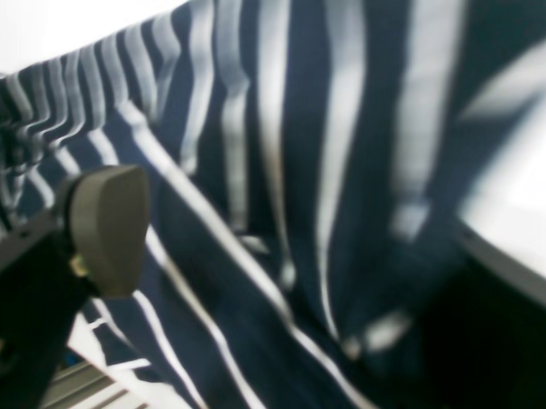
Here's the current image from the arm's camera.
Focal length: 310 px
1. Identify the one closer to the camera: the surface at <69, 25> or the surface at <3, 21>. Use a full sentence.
Depth-wise, of the surface at <69, 25> and the surface at <3, 21>, the nearer is the surface at <69, 25>.
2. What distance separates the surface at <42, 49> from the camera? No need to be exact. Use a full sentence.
Measured from the camera, the surface at <42, 49> is 21cm away.
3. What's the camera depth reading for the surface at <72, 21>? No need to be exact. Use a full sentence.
The surface at <72, 21> has a depth from the camera of 20cm.
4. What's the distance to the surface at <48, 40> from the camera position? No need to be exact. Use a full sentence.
The surface at <48, 40> is at a depth of 22cm.
